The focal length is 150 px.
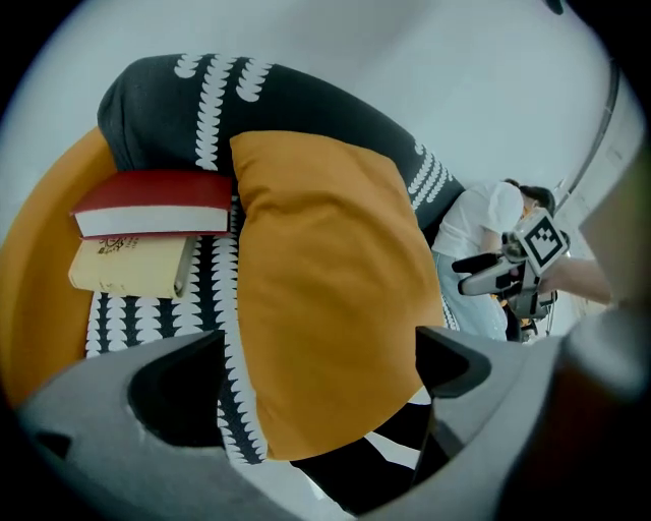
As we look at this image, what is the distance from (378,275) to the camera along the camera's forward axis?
0.600 ft

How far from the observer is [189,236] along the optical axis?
7.99 inches

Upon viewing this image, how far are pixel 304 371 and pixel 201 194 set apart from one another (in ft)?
0.926

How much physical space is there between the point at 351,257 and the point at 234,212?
287mm

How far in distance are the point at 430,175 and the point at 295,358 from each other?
65.3cm

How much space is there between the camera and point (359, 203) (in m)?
0.192

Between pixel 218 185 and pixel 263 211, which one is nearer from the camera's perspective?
pixel 263 211

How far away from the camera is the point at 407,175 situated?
42.2 cm

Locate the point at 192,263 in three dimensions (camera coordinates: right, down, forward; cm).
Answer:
(-22.6, 0.8, 21.3)

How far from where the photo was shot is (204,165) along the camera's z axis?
23.0 centimetres

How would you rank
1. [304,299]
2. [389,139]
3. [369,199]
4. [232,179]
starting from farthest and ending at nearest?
[389,139] → [232,179] → [369,199] → [304,299]

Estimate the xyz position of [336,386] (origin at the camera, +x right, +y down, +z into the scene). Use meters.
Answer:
(0.011, 0.134, 0.133)

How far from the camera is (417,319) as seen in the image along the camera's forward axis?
0.620ft

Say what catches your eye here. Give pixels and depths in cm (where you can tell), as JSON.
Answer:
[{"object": "red book", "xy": [154, 204]}, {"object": "pillow", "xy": [327, 285], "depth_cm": 16.1}, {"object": "yellow book", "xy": [132, 266]}]

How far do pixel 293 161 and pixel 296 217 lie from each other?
89 mm

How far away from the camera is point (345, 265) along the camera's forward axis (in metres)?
0.171

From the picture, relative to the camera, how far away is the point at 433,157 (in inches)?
16.51

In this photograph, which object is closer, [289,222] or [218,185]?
[289,222]
